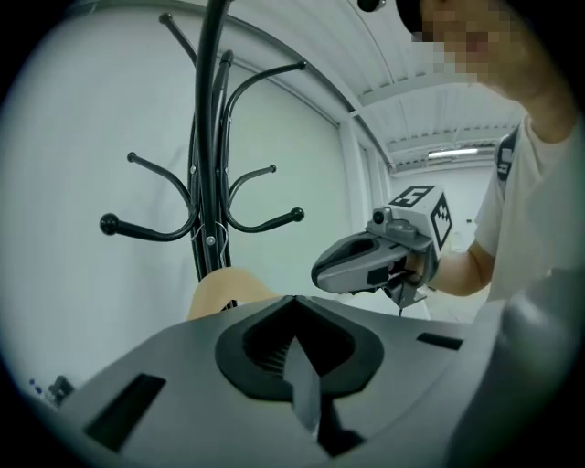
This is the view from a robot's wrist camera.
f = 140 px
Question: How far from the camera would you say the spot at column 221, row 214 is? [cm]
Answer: Depth: 19.8 centimeters.

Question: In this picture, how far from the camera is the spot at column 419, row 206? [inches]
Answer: I'd estimate 5.1 inches.

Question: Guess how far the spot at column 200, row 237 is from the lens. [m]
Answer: Maybe 0.184 meters.

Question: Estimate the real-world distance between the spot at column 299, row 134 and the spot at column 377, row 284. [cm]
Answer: roughly 132.5 centimeters

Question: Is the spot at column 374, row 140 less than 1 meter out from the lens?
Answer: nope

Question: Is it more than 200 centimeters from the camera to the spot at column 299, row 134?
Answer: nope

